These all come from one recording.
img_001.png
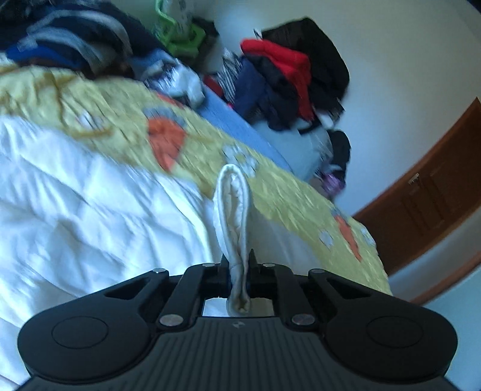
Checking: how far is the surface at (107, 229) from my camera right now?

0.21 m

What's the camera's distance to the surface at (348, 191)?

1.89 m

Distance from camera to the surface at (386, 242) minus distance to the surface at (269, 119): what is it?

0.53 m

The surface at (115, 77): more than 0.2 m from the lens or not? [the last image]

yes

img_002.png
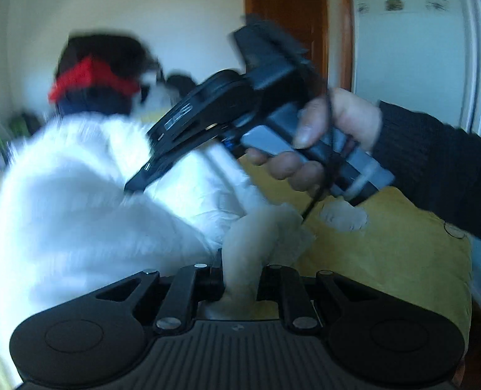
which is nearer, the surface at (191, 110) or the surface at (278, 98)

the surface at (191, 110)

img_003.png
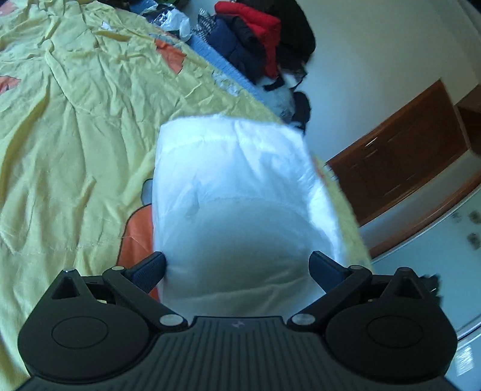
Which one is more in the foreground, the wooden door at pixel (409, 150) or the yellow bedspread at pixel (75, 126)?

the yellow bedspread

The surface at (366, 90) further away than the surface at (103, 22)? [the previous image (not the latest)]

no

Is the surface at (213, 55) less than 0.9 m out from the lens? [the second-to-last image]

no

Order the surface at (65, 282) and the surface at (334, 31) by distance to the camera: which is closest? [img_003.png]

the surface at (65, 282)

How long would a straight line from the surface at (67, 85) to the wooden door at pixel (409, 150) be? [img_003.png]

2.49 m

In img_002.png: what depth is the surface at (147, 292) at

0.08 m

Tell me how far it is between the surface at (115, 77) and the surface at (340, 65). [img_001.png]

1.50 m

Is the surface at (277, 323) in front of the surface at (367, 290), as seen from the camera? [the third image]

yes

